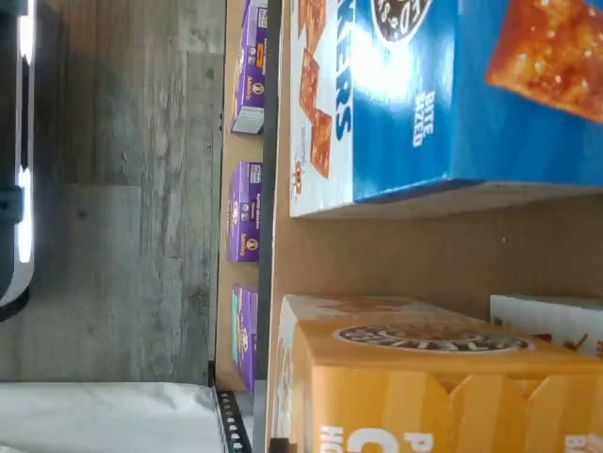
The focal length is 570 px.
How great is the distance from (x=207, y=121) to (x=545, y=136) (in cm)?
96.0

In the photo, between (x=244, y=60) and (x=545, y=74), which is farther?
(x=244, y=60)

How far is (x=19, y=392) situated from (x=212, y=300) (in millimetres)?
341

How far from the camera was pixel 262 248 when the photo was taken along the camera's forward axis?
1.266ft

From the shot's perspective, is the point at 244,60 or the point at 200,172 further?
the point at 200,172

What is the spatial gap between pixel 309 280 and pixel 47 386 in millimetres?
784

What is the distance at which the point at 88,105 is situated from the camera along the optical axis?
995 mm

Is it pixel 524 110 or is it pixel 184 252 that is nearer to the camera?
pixel 524 110

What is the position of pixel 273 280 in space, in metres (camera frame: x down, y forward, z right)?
(0.026, 0.332, -0.021)

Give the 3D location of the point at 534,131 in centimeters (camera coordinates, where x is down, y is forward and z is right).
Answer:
(-2.3, 12.5, 4.9)

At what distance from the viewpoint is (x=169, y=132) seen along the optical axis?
1.022 meters

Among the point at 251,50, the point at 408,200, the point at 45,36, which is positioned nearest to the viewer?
the point at 408,200

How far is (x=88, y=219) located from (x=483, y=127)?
37.88 inches

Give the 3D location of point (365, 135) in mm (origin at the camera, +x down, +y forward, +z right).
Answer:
(-34, 191, 19)

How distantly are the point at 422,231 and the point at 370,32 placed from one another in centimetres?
18.1

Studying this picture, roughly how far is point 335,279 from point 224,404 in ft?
1.981

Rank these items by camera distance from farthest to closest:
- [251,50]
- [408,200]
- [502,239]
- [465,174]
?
1. [251,50]
2. [502,239]
3. [408,200]
4. [465,174]

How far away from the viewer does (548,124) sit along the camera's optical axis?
0.125 metres

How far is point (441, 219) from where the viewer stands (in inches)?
13.91

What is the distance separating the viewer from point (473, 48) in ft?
0.414

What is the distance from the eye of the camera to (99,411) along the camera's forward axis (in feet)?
3.073

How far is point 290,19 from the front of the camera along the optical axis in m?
0.333

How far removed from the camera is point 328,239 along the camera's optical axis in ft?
1.109
